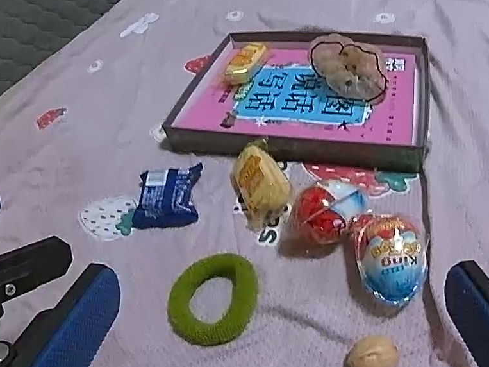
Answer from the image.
If the walnut and the blue packet located at <167, 198> traded places in a tray, with the walnut moving to where the blue packet located at <167, 198> is, which way in the image would the walnut move, left or right? left
In standard pixel coordinates, does the yellow snack pack have a smaller x-coordinate than the beige scrunchie? yes
If I exchange the positions of the yellow snack pack and the blue packet located at <167, 198>, which way does the blue packet located at <167, 198> travel in this photo, left or right? right
To stretch a string straight from the camera to one object, which needs the shorter string, the walnut or the beige scrunchie? the walnut
